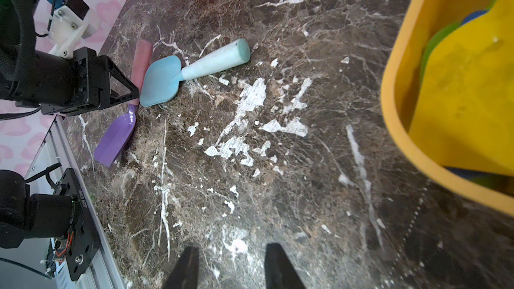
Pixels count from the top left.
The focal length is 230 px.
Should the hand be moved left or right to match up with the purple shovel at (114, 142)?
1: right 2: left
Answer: 2: left
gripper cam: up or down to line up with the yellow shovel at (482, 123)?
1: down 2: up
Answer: 2: up
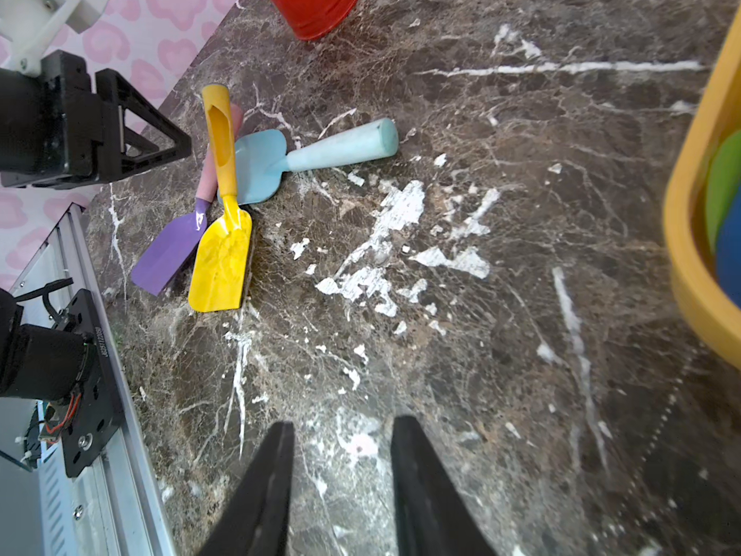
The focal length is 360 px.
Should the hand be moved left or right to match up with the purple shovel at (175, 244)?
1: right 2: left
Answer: 2: left
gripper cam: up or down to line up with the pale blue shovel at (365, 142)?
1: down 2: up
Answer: 2: up
